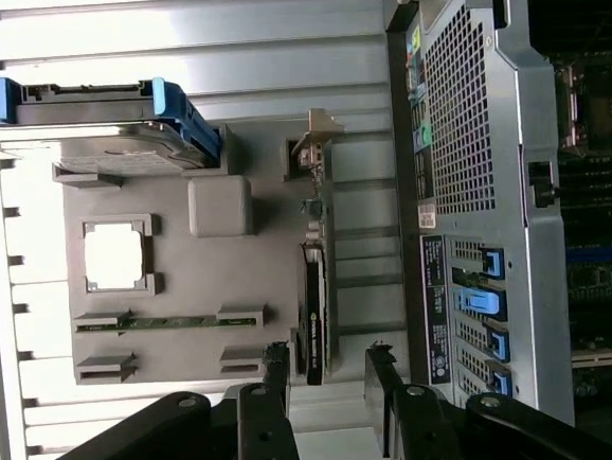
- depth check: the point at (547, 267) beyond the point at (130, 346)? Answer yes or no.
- No.
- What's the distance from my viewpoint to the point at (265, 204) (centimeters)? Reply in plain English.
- The camera is 34.0cm from the point at (265, 204).
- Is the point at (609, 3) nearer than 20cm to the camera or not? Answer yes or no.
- No.
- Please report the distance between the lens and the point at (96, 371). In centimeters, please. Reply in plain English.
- Looks like 31.7cm.
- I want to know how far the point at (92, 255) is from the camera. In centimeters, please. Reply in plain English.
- It's roughly 32.0cm from the lens.
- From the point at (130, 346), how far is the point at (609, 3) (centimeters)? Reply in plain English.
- ~46.8cm
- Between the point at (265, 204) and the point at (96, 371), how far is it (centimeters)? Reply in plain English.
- roughly 18.5cm
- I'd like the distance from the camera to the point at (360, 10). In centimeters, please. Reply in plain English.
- That's 34.5cm.
